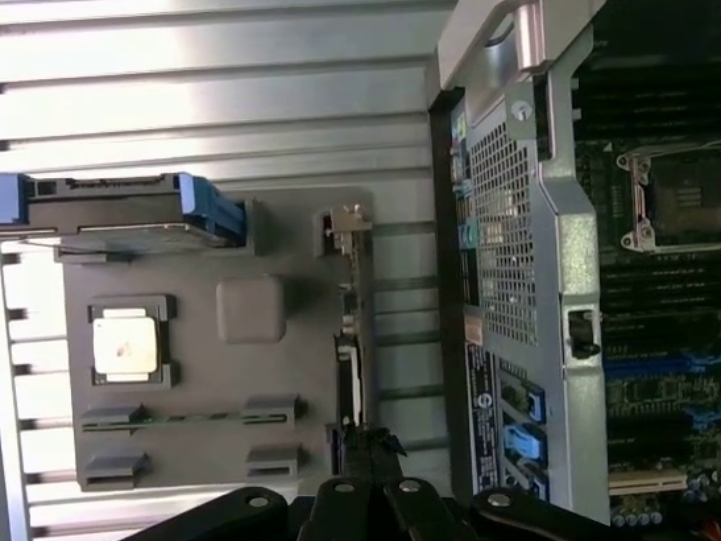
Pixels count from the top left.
Depth estimate for the gpu at x=347, y=363, please. Answer in a sentence.
It's about 29.4 centimetres away.
Of the drive at x=123, y=209 and the gray holder at x=208, y=371, which lies nearer to the camera? Answer in a sentence.
The drive is closer to the camera.
The gpu at x=347, y=363 to the drive at x=123, y=209, how far? Answer in a sentence.
The distance is about 14.5 centimetres.
Depth to the spot at x=162, y=379, please. Tell me briefly.
Looks like 34.9 centimetres.
